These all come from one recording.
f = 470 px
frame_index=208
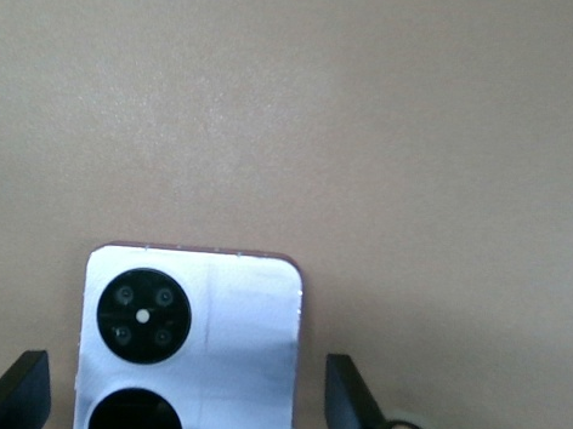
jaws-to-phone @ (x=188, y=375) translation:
left: 0.1 centimeters, then down: 0.1 centimeters, then back: 0.5 centimeters
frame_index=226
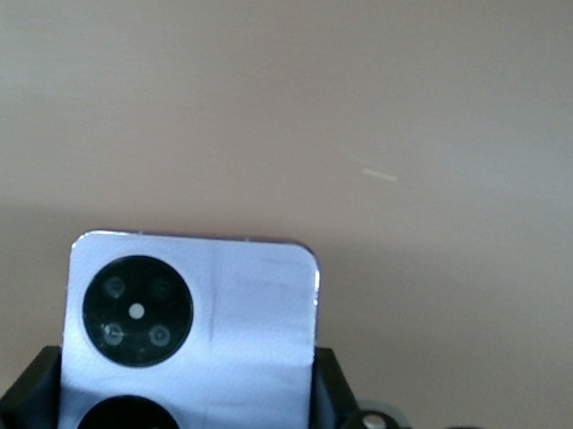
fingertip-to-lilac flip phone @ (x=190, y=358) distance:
2.3 centimeters
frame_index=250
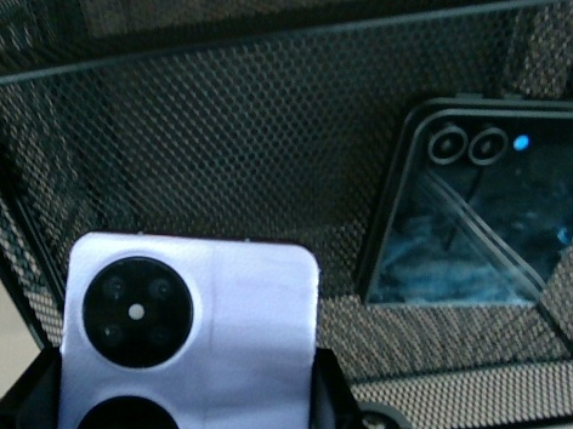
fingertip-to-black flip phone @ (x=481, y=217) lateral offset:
right: 10.8 centimeters
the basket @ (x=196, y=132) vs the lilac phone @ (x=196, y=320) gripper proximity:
the lilac phone
